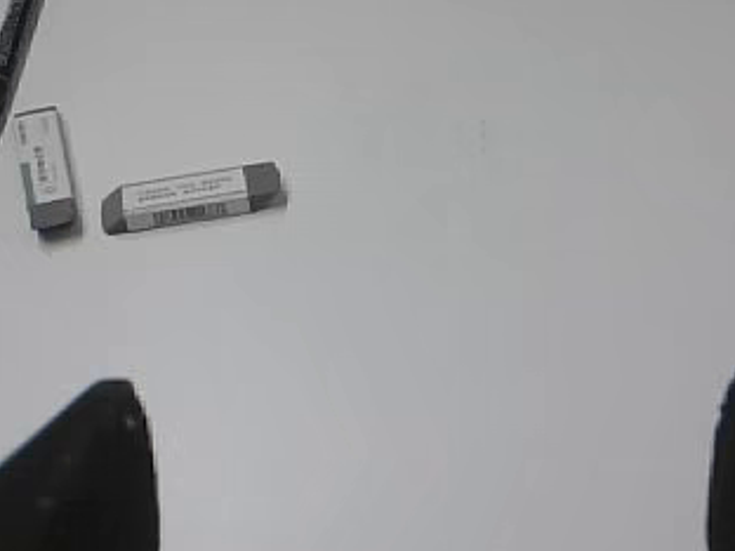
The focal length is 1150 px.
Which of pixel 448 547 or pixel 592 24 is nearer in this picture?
pixel 448 547

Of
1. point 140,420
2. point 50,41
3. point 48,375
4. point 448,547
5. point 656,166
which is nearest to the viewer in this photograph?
point 140,420

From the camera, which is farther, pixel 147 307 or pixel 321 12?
pixel 321 12

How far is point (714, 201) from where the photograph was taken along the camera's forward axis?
0.416 meters

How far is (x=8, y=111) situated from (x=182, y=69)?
67 millimetres

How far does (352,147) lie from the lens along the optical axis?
1.425 ft

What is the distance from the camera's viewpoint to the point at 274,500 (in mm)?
357

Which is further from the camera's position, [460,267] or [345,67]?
[345,67]

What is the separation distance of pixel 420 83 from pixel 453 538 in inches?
7.35

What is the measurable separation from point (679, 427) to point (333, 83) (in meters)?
0.190

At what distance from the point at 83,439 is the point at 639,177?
0.347 meters

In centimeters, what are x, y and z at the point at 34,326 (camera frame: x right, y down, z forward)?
(-11.0, 1.6, 39.4)

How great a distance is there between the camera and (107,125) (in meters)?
0.444

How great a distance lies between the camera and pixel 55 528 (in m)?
0.095

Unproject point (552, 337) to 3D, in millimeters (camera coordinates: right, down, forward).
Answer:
(62, 21, 385)

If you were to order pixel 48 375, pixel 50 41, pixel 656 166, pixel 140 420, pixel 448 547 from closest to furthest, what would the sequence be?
pixel 140 420
pixel 448 547
pixel 48 375
pixel 656 166
pixel 50 41

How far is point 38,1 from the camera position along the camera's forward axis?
48.3 cm

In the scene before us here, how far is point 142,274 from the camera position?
405 millimetres

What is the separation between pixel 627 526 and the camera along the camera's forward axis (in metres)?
0.348

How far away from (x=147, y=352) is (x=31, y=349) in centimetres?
3.7

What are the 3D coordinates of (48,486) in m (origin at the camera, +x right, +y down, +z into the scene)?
(-0.026, 0.017, 0.096)

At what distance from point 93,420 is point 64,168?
0.326m

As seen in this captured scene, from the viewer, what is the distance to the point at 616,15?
47.2 centimetres
